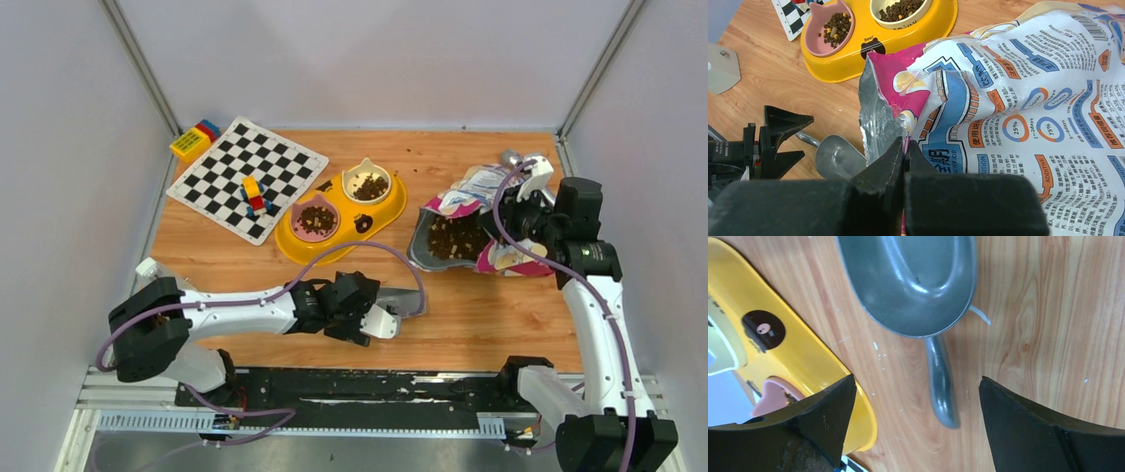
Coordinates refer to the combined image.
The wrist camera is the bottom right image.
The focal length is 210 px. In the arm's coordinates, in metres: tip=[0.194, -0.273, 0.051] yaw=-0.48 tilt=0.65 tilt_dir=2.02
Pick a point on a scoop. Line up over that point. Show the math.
Scoop: pixel (914, 280)
Where the gripper would land: (933, 366)
Error right in the picture ≈ -0.021 m
Error up in the picture ≈ 0.062 m
Picture right, in the arm's axes = (cos(yaw), sin(yaw)) = (cos(-0.48), sin(-0.48)) = (0.887, -0.462)
Picture up, in the arm's axes = (-sin(yaw), cos(yaw)) = (0.462, 0.887)
Move = error right × picture right + error up × picture up = -0.021 × (0.887, -0.462) + 0.062 × (0.462, 0.887) = (0.010, 0.065) m
Target = tip + move = (0.194, -0.273) + (0.010, 0.065) = (0.204, -0.208) m
Distance to move = √(0.010² + 0.065²) = 0.066 m
Already lined up (within 0.02 m)? 0.066 ≥ 0.02, so no
